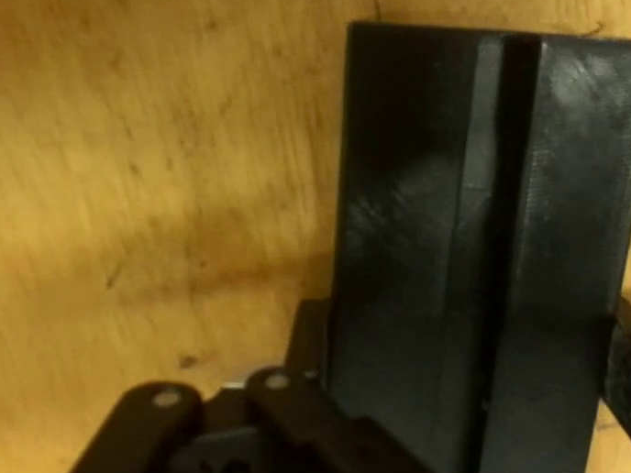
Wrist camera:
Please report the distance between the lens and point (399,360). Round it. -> 0.15 meters
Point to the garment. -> I can't see the garment here.
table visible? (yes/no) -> yes
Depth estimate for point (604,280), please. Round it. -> 0.15 meters
